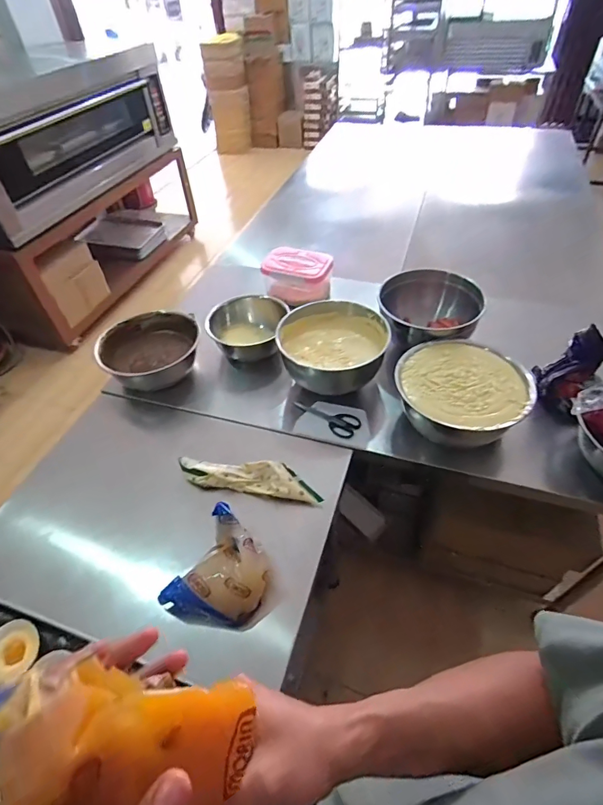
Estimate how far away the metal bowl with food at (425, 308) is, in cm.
119.4
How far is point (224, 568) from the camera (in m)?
0.70
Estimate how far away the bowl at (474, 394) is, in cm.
101.0
